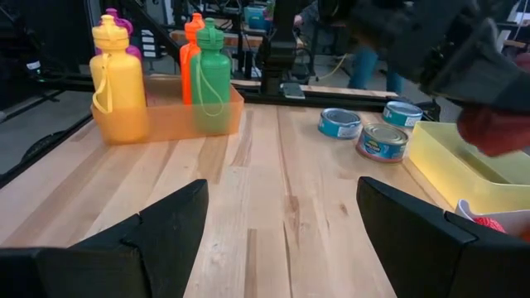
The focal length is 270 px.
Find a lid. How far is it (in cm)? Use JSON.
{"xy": [210, 36], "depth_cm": 45.2}
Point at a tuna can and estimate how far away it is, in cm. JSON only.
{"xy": [402, 112], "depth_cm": 61.0}
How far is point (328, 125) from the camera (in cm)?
54.5
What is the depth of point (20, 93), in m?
2.532
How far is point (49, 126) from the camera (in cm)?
226.5
